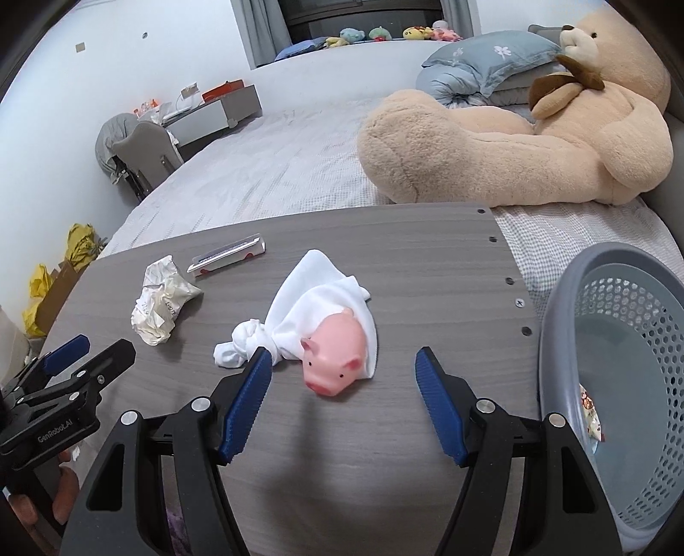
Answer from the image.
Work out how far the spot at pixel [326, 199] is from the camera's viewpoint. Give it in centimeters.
49.2 centimeters.
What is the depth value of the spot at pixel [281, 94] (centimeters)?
132.5 centimeters.
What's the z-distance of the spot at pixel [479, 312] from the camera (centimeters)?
16.7 centimeters.
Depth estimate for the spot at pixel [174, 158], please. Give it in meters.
1.108 meters.
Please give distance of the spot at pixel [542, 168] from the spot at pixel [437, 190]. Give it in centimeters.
22.4 centimeters.
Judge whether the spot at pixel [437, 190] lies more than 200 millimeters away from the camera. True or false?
True.
